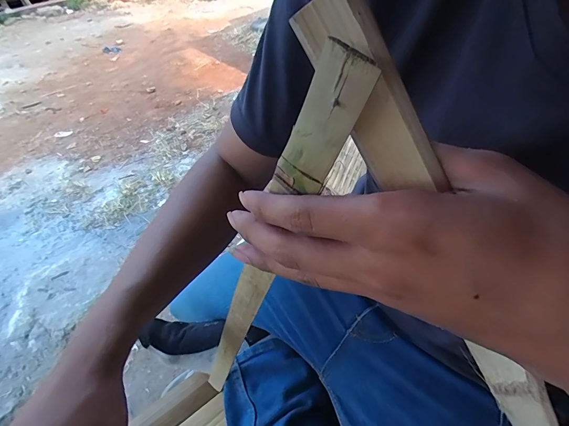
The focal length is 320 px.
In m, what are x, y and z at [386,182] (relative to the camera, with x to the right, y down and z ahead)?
(0.048, -0.015, 0.152)

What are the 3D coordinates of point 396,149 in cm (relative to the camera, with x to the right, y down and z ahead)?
(4.9, -2.8, 14.1)

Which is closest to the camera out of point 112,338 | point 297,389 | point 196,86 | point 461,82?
point 461,82

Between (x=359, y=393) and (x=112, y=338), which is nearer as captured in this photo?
(x=112, y=338)

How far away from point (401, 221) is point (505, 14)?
0.420 feet

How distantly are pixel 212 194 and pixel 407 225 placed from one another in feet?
0.81

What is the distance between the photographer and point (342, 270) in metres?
0.14

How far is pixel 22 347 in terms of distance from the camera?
1.15 metres

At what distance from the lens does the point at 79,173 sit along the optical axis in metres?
1.87

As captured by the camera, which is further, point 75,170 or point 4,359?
point 75,170

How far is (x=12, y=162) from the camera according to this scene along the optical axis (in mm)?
1997

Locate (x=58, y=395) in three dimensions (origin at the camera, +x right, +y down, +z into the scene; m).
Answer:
(-0.158, 0.128, 0.223)

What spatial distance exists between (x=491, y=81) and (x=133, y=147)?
87.60 inches

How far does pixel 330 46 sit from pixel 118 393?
0.27 meters

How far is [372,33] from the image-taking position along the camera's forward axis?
120mm

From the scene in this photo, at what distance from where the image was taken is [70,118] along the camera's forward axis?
94.05 inches

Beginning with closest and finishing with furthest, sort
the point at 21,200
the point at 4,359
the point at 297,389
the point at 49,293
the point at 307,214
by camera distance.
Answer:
the point at 307,214 < the point at 297,389 < the point at 4,359 < the point at 49,293 < the point at 21,200

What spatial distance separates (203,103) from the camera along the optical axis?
8.029ft

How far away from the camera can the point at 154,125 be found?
88.86 inches

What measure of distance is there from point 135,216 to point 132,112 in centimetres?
117.1

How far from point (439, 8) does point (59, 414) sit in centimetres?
35.0

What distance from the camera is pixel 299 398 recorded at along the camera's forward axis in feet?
1.28

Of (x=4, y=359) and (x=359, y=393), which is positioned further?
(x=4, y=359)
